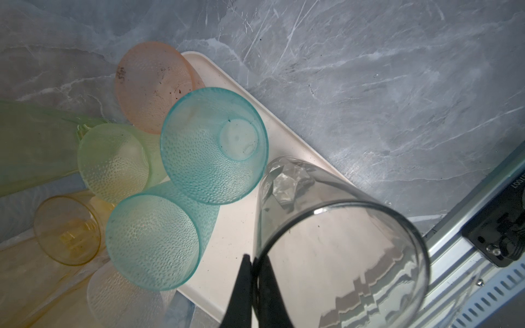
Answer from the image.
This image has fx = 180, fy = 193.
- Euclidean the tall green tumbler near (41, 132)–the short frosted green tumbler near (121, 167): 7cm
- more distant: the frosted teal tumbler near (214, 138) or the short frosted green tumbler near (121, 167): the short frosted green tumbler
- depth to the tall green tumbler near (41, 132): 16cm
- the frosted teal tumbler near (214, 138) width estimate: 8cm
